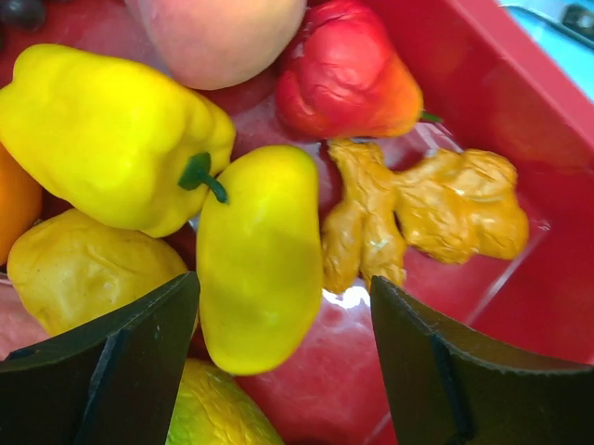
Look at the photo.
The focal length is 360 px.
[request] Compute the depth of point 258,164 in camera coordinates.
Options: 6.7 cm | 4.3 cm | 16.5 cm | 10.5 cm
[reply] 16.5 cm
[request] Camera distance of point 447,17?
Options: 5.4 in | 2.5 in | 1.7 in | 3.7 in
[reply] 5.4 in
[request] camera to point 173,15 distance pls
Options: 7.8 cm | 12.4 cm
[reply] 12.4 cm
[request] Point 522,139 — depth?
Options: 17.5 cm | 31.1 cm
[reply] 17.5 cm
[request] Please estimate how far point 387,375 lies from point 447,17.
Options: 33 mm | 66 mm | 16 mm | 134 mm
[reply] 134 mm
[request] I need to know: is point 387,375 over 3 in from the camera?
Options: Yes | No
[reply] Yes
